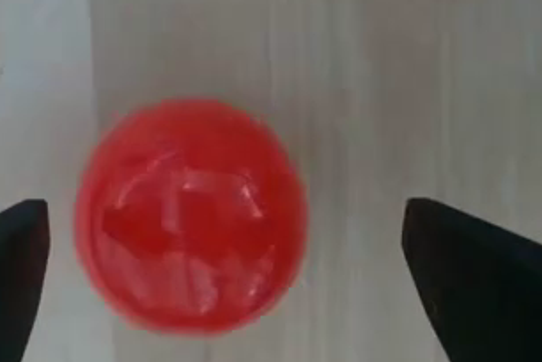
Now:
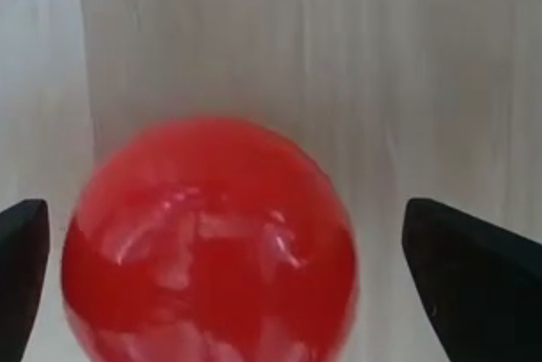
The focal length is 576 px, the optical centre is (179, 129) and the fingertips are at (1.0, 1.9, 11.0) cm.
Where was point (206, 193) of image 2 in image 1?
[187, 155]
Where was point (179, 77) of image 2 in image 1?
[169, 75]
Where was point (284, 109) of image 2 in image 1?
[255, 101]
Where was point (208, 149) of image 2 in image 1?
[189, 122]
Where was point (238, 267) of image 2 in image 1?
[210, 212]
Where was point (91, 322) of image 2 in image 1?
[96, 257]
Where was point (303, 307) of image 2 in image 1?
[263, 246]
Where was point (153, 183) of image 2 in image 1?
[145, 148]
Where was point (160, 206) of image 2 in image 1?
[150, 165]
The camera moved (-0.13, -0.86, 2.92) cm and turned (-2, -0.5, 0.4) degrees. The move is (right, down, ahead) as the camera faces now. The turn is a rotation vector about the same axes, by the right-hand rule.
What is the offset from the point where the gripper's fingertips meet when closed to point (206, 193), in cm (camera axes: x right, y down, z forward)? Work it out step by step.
Match in image 1: (187, 155)
Lens distortion: small
Corrected for the turn = (187, 155) rotated by (2, 0.5, -0.4) degrees = (192, 135)
Parallax in y = 135 − 193 = -58 px
Pixels from centre = 135 − 129 = 6 px
Depth = (focal length × move down − pixels from centre × move ahead) ÷ parallax = (576 × (-0.86) − 6 × 2.92) ÷ (-58) = (-495.36 − 17.52) ÷ (-58) = -512.88 ÷ (-58) = 8.8 cm
Right of the camera = (x − centre x) × depth ÷ focal length = (206 − 179) × 8.8 ÷ 576 = 0.4 cm
Down from the camera = (y − centre y) × depth ÷ focal length = (193 − 129) × 8.8 ÷ 576 = 1.0 cm
Offset = (right, down, depth) − fingertips = (0.4, 1.0, 8.8) − (1.0, 1.9, 11.0) = (-0.6, -0.9, -2.2) cm
Is that point where the fingertips would close? maybe
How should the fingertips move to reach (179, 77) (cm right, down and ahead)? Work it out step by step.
Match in image 1: (169, 75)
Lens distortion: small
Corrected for the turn = (169, 75) rotated by (2, 0.5, -0.4) degrees = (174, 55)
Parallax in y = 55 − 77 = -22 px
Pixels from centre = 55 − 129 = -74 px
Depth = (focal length × move down − pixels from centre × move ahead) ÷ parallax = (576 × (-0.86) − (-74) × 2.92) ÷ (-22) = (-495.36 − (-216.08)) ÷ (-22) = -279.28 ÷ (-22) = 12.7 cm
Right of the camera = (x − centre x) × depth ÷ focal length = (179 − 179) × 12.7 ÷ 576 = 0.0 cm
Down from the camera = (y − centre y) × depth ÷ focal length = (77 − 129) × 12.7 ÷ 576 = -1.1 cm
Offset = (right, down, depth) − fingertips = (0.0, -1.1, 12.7) − (1.0, 1.9, 11.0) = (-1.0, -3.0, 1.7) cm
Is that point where the fingertips would close? no
